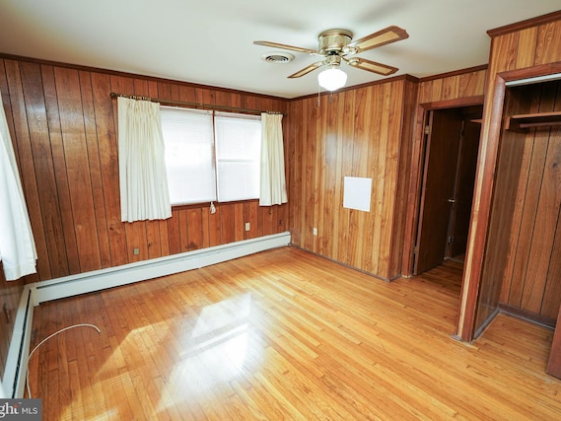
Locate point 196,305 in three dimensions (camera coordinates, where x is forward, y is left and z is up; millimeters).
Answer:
(2923, 862, -979)

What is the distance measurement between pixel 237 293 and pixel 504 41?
319 centimetres

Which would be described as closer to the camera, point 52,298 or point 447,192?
point 52,298

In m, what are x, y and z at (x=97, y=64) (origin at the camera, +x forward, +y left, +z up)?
(2.82, 1.80, 1.44)

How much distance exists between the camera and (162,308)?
113 inches

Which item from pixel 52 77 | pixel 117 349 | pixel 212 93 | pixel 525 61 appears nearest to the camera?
pixel 525 61

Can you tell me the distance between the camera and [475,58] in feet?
7.96

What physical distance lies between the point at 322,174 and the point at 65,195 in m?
3.08

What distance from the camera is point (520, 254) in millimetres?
2622

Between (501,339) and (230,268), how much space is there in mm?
3015

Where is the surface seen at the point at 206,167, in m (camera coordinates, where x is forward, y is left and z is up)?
(3.80, 0.99, 0.58)

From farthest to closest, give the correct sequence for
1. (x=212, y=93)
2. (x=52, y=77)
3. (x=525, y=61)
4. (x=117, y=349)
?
(x=212, y=93), (x=52, y=77), (x=117, y=349), (x=525, y=61)

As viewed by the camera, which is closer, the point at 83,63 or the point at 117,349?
the point at 117,349

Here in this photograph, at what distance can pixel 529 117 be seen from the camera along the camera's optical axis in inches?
84.2

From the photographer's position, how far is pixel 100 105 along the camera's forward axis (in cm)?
301

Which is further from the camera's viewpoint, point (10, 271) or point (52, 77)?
point (52, 77)

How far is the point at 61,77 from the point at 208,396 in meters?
3.16

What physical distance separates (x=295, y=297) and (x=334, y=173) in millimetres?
1805

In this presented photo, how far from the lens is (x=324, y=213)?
4149 millimetres

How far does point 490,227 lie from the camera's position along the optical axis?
7.09ft

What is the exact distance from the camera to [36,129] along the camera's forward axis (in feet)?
9.03

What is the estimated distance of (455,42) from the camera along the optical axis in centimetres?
212

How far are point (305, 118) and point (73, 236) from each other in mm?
3300
